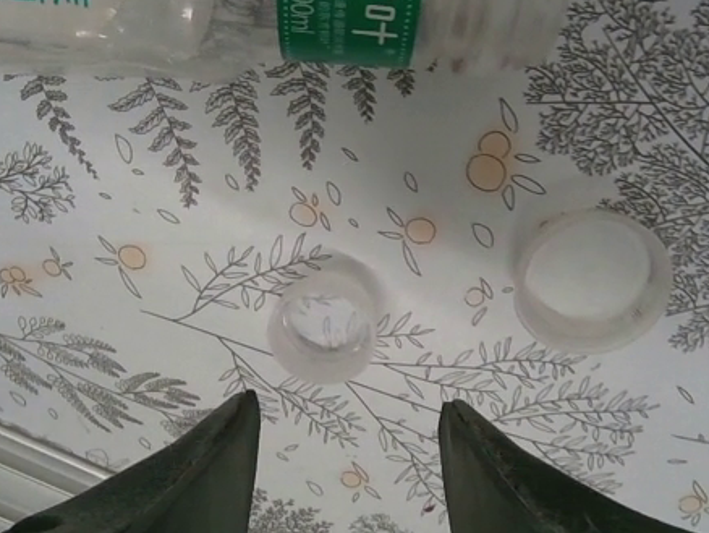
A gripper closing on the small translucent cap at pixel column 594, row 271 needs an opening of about four centimetres.
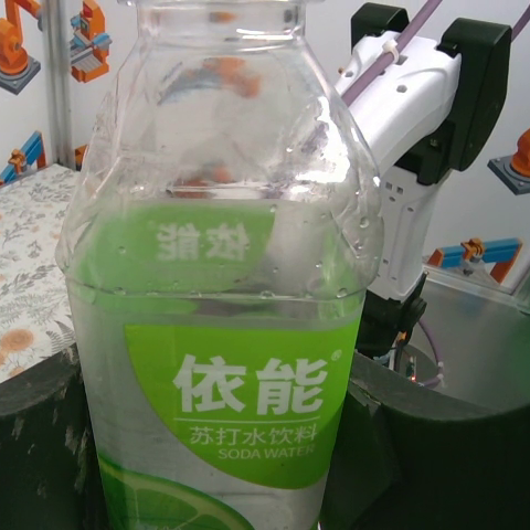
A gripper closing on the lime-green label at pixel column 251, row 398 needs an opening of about four centimetres.
